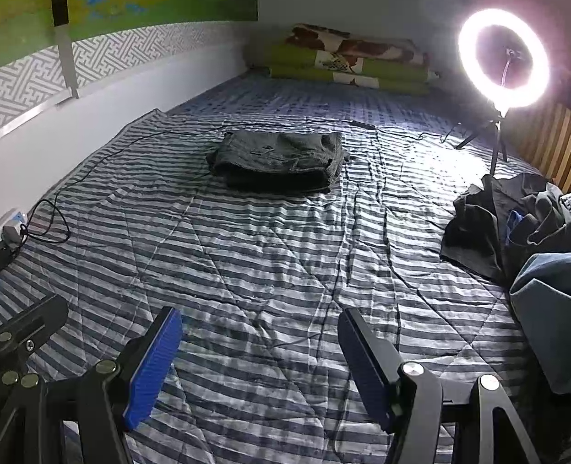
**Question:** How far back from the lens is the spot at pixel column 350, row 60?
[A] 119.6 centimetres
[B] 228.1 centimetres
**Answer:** [A] 119.6 centimetres

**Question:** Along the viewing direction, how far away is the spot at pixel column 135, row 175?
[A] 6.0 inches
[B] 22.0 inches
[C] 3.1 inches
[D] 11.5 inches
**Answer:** [B] 22.0 inches

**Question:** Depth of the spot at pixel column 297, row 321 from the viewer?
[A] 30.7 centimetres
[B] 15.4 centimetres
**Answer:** [A] 30.7 centimetres

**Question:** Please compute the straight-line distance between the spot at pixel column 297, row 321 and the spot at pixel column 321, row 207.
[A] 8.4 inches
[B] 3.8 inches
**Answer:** [A] 8.4 inches

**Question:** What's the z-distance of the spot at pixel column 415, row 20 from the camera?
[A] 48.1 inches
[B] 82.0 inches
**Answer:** [A] 48.1 inches

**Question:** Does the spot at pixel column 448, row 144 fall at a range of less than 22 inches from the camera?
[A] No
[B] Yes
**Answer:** [A] No

